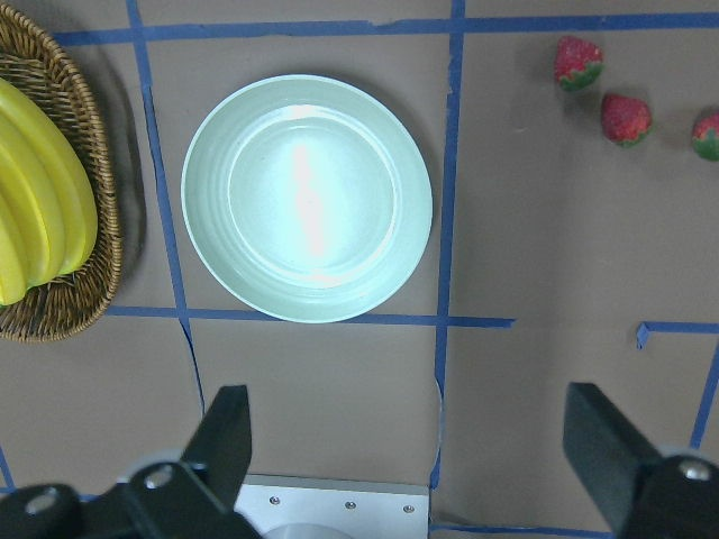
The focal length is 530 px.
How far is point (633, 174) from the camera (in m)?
0.400
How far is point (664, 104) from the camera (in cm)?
38.0
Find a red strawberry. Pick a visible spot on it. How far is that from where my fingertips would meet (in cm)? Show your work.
Where the fingertips would meet: at (405, 395), depth ≈ 15.9 cm
Red strawberry: at (580, 58), depth ≈ 34.9 cm
Forward = object depth - fingertip depth = 34.9 - 15.9 = 19.0 cm
Right of the fingertips ≈ 12.9 cm
Down from the fingertips ≈ -17.8 cm
Distance = √(forward² + right² + down²) = √(19.0² + 12.9² + (-17.8)²) = 29.1 cm
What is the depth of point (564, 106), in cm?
38.6
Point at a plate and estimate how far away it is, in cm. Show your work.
Location: (308, 193)
Edges: (182, 199), (430, 199)
Apparent span = 430 - 182 = 248 px
Physical span ≈ 19.4 cm
Depth = focal length · physical span / apparent span = 530 · 19.4 / 248 = 41.5 cm
